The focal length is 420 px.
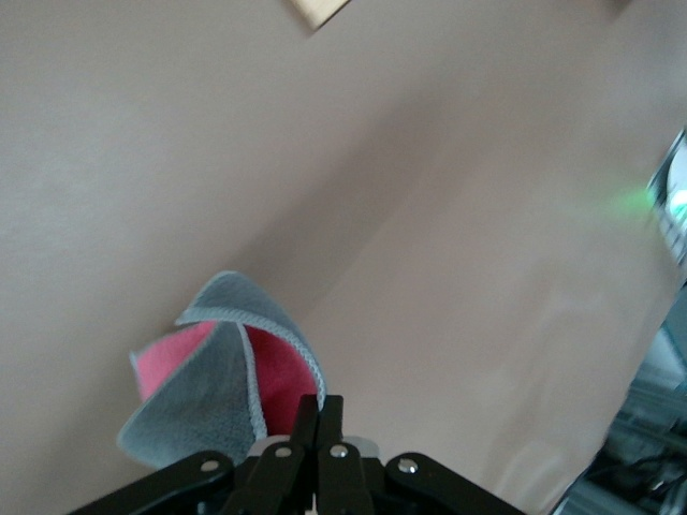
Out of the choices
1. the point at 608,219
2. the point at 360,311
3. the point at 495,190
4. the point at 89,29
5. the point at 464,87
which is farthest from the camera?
the point at 608,219

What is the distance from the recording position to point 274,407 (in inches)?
6.49

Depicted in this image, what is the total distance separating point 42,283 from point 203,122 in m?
0.212

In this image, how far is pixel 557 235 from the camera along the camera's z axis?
2.286 ft

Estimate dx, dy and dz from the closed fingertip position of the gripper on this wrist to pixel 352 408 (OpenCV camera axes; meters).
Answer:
(0.018, 0.122, 0.359)

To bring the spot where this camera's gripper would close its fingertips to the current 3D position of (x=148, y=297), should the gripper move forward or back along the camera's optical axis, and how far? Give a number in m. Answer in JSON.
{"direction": "forward", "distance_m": 0.243}

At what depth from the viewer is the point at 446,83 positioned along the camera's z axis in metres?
0.569

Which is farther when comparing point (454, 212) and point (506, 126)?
point (506, 126)

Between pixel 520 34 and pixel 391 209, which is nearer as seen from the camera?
pixel 391 209

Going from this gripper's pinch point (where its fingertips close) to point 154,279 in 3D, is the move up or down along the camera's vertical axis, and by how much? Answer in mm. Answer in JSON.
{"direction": "up", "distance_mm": 45}

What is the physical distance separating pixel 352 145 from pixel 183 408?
0.392 meters

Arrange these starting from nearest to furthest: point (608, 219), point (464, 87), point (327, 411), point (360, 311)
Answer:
1. point (327, 411)
2. point (360, 311)
3. point (464, 87)
4. point (608, 219)

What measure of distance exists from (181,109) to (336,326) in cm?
29.2

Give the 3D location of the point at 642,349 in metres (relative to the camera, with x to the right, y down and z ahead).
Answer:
(0.606, 0.178, 0.845)

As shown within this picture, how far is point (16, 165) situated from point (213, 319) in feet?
1.039

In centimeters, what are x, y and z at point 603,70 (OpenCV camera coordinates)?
(45.8, -34.3, 73.5)

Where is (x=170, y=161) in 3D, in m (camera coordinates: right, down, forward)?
(-0.175, -0.100, 0.411)

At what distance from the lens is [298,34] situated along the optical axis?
46.8 cm

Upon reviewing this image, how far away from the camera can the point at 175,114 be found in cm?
41.1

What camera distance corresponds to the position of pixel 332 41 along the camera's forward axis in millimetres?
488

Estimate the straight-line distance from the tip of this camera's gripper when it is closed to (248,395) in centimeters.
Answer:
3.1

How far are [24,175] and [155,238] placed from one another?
116 millimetres

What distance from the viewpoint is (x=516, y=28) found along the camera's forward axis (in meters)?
0.629

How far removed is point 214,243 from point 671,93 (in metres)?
0.960

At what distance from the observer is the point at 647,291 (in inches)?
33.16

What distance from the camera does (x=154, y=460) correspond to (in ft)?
0.606

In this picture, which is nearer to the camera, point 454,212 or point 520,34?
point 454,212
